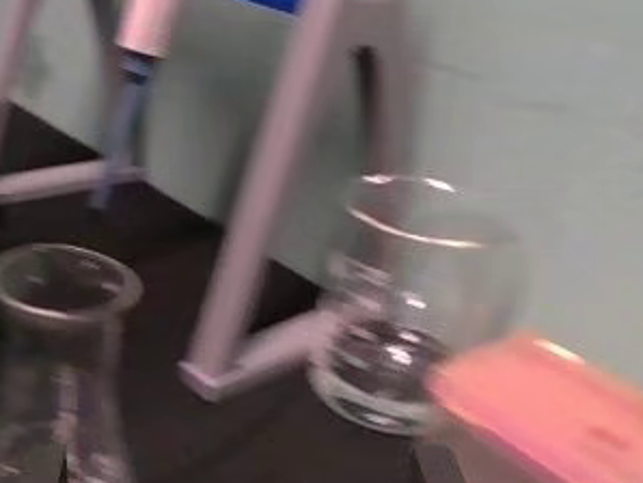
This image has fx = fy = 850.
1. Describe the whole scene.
Clear glass vessels stand on a dark surface in front of a pale greenish-grey wall, one with a flared rim at the left and a rounder one to the right. A light-coloured angled frame stands between and behind them, with a blue tool-like object hanging at the upper left. A pinkish-orange object juts in from the lower right.
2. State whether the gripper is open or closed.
The gripper appears to be open, with its dark finger tips apart at the bottom edge of the view.
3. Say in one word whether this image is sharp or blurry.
Blurry
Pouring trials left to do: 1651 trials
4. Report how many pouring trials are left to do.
There are 1651 pouring trials left to do.
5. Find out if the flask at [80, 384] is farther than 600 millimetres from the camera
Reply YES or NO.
NO
